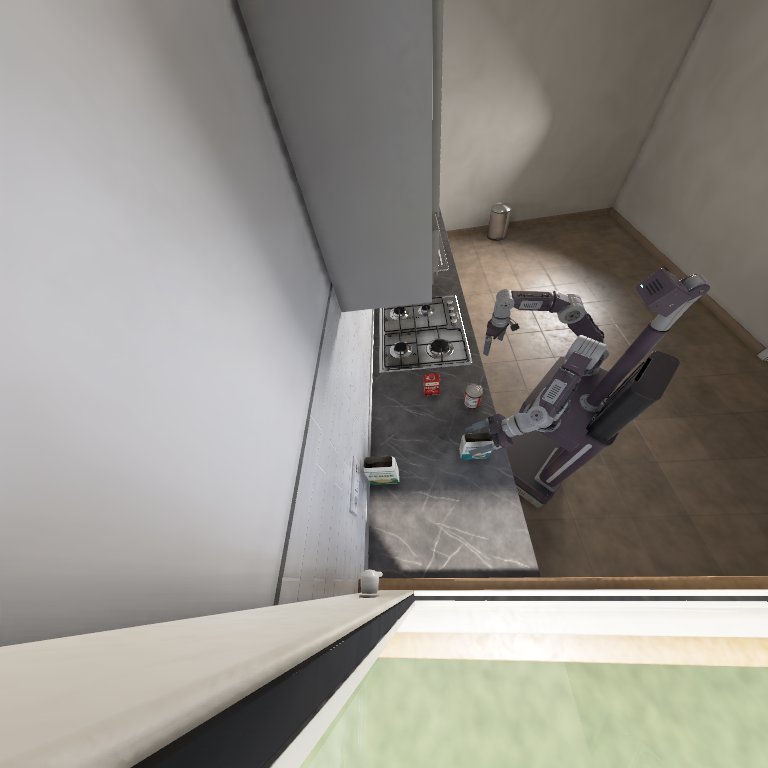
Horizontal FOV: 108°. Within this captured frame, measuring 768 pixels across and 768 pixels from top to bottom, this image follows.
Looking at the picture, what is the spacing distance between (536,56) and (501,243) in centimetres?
161.0

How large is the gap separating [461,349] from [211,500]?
1401mm

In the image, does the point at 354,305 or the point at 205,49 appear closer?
the point at 205,49

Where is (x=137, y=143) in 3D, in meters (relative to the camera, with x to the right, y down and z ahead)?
(-0.238, -0.232, 0.268)

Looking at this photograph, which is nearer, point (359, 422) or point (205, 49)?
point (205, 49)

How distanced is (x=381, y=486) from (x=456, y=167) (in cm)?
376.2

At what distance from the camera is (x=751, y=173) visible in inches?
85.97

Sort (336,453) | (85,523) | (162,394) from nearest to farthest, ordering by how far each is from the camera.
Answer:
1. (85,523)
2. (162,394)
3. (336,453)

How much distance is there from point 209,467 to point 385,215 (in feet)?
2.303

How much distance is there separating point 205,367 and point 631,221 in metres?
4.823

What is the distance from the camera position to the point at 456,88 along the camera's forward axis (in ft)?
9.038

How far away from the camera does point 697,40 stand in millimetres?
2483

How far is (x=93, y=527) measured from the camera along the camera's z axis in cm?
20.6

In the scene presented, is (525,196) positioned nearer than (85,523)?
No

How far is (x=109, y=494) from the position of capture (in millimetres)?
219

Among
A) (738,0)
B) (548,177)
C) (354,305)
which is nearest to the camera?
(354,305)

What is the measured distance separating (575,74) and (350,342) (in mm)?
3801

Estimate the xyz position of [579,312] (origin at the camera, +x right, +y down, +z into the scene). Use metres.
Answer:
(0.743, -0.272, 1.055)

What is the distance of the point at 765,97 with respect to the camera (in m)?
2.065

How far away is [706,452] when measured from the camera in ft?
6.177

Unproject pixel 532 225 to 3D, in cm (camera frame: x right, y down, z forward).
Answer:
(202.6, -216.3, 378.6)

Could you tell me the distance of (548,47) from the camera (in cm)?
254.6

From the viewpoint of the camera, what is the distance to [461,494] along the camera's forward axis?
110.6 cm
